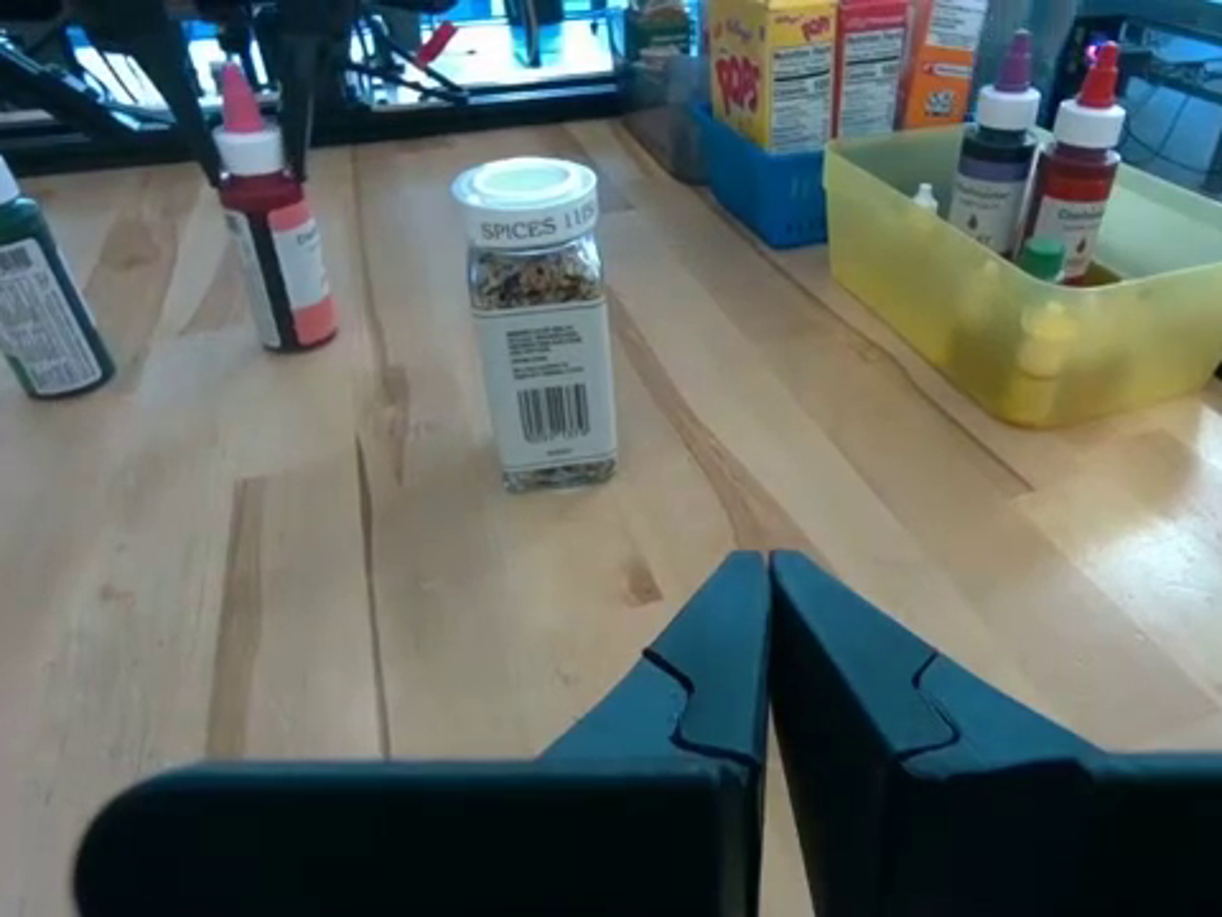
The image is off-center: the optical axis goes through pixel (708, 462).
Q: Relative to the camera, what is the 3D location of the spice jar? Give three values in cm along the axes x right, y down, z forward.
A: -5.0, -7.4, 24.2
